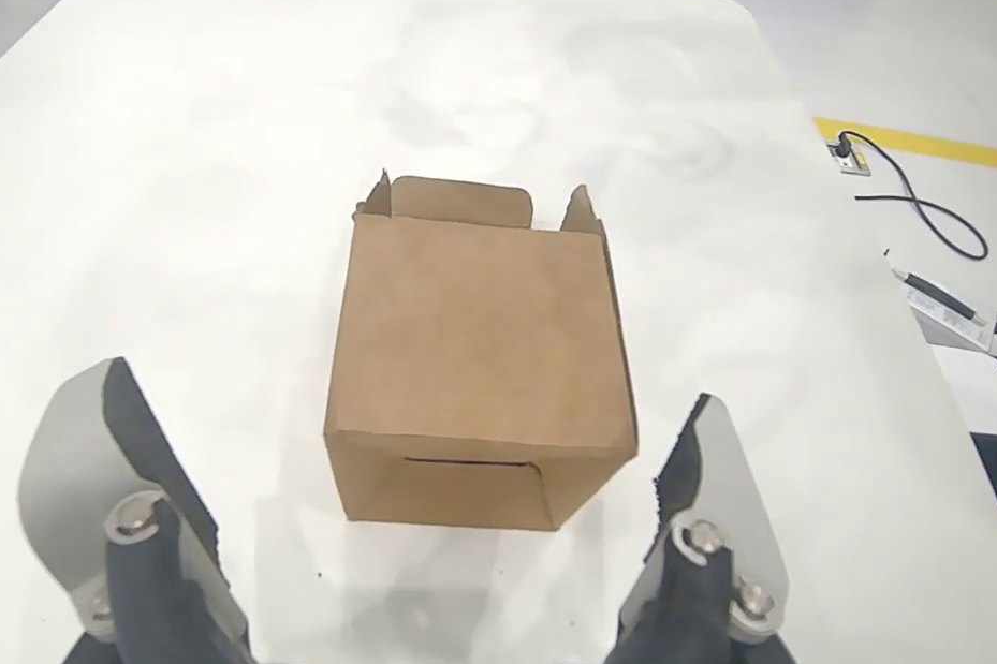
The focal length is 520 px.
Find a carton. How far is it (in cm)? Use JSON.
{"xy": [479, 368], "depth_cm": 13.5}
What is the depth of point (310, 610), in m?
0.175
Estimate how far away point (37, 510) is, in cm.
7.6
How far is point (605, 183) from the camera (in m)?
0.311
